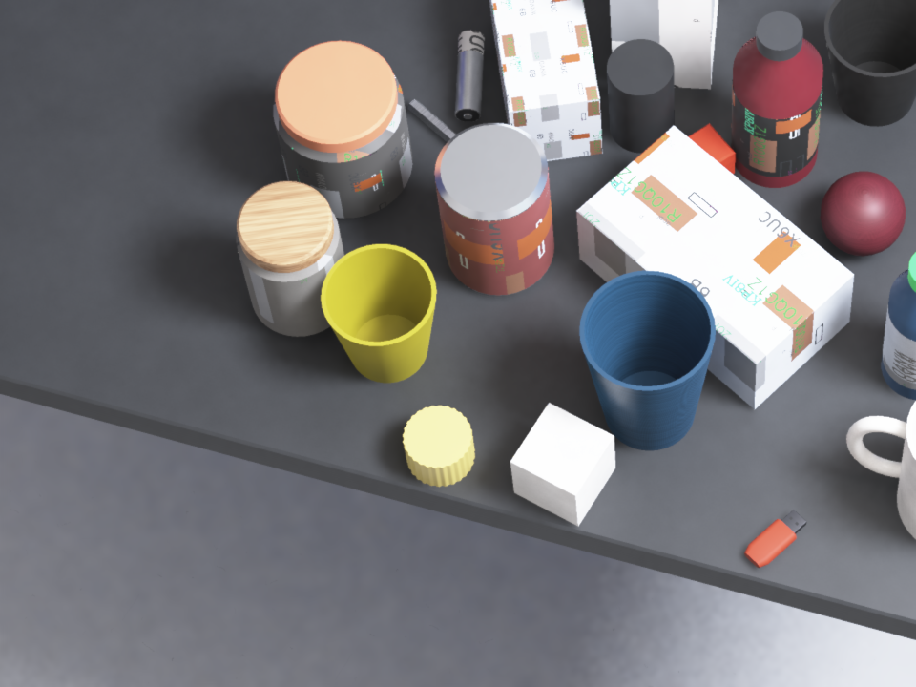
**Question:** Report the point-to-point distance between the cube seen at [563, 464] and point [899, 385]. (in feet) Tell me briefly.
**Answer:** Going straight from the cube seen at [563, 464] to point [899, 385] covers 0.8 ft.

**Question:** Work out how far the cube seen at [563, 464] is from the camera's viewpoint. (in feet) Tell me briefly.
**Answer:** The cube seen at [563, 464] lies at roughly 6.4 ft from the camera.

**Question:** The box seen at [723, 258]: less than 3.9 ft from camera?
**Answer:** No.

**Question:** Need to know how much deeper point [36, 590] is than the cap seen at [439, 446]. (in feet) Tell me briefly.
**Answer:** From the camera, point [36, 590] is more distant than the cap seen at [439, 446] by 2.9 ft.

